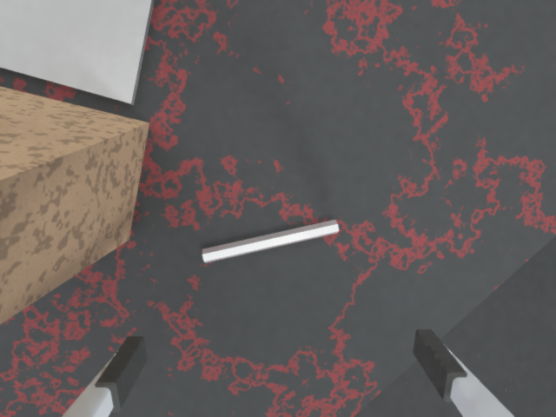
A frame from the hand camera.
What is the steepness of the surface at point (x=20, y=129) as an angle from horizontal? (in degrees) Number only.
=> 74
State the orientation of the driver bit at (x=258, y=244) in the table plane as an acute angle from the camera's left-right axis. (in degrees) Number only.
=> 11
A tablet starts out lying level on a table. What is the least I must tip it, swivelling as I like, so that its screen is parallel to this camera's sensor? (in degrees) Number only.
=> 11
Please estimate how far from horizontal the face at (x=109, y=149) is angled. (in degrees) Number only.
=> 90
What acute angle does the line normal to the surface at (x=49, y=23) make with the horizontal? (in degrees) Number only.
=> 90
